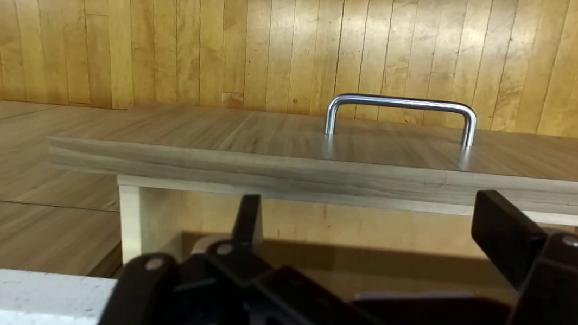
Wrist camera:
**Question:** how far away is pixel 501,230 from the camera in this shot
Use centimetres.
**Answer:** 13.9 cm

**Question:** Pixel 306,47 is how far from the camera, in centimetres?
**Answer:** 96.4 cm

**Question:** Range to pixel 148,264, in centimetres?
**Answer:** 10.7 cm

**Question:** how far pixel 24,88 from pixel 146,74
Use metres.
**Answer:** 0.322 m

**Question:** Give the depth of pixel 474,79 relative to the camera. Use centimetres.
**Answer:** 95.5 cm

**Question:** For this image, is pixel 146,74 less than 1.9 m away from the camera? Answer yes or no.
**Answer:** yes

